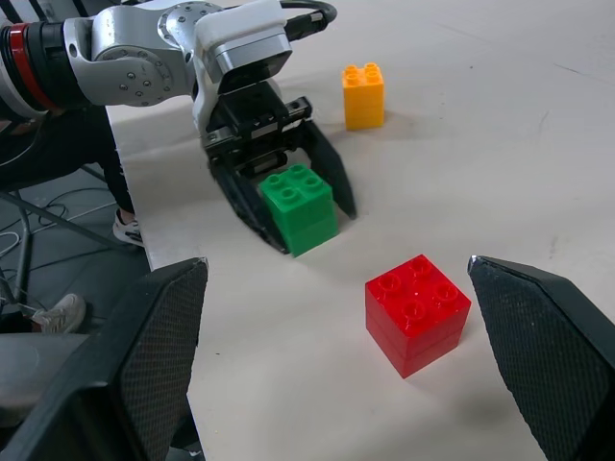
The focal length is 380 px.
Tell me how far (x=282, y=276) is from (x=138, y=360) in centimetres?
15.2

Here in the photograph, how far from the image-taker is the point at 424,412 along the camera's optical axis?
0.500ft

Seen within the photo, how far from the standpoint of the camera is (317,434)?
152mm

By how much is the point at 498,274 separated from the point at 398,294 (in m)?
0.059

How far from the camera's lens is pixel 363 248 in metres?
0.219

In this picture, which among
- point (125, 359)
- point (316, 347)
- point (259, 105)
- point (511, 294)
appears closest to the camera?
point (125, 359)

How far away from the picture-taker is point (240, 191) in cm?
22.9

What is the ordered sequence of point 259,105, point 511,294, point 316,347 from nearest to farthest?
point 511,294
point 316,347
point 259,105

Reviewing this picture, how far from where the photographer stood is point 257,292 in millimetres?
207

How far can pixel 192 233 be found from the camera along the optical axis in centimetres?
24.9

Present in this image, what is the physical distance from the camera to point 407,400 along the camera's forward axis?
15.6cm

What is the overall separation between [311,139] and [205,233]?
0.094 meters

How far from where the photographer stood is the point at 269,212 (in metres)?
0.222

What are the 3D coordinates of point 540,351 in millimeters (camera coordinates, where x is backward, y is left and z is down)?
(-73, -46, 24)

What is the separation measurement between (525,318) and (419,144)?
0.221 metres

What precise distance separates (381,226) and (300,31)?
120 mm

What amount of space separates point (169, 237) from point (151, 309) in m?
0.192

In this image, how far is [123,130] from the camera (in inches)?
14.34

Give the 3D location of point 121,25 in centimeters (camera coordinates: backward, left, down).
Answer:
(-25.2, 12.0, -13.6)

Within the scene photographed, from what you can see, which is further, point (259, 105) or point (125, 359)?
point (259, 105)

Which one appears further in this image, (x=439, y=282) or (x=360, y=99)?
(x=360, y=99)

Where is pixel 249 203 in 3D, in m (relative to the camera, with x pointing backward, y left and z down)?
(-0.225, 0.031, -0.015)
